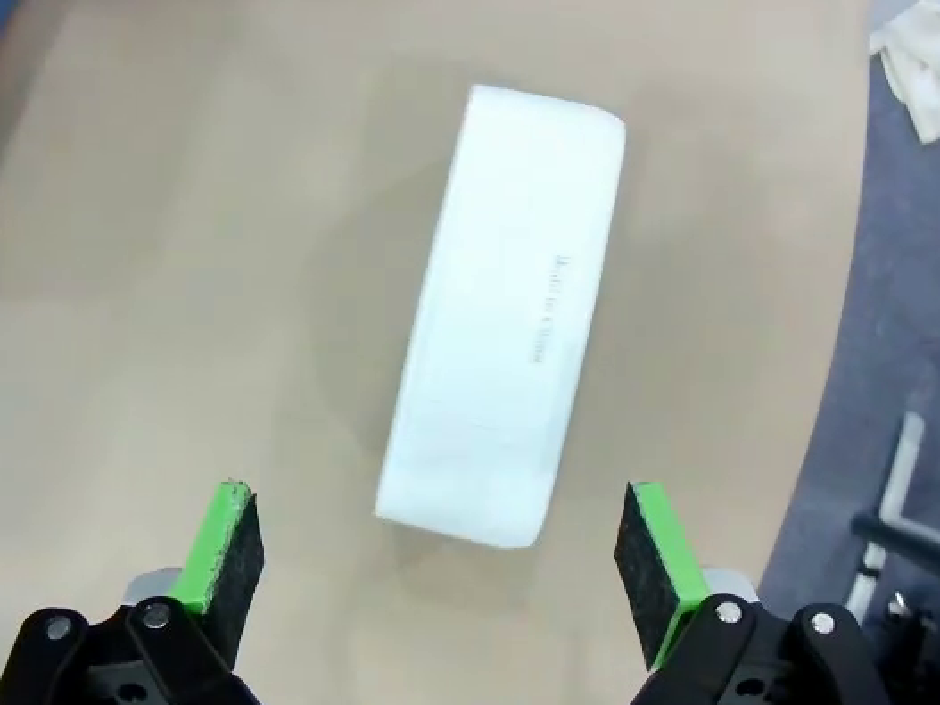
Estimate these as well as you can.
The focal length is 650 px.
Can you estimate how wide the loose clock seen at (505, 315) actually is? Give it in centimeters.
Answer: 4.8 centimeters
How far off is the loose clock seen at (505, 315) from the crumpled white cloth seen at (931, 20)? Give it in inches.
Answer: 62.3 inches
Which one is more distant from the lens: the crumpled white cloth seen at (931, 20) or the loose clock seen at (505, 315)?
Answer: the crumpled white cloth
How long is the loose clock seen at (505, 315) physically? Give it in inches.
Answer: 5.2 inches
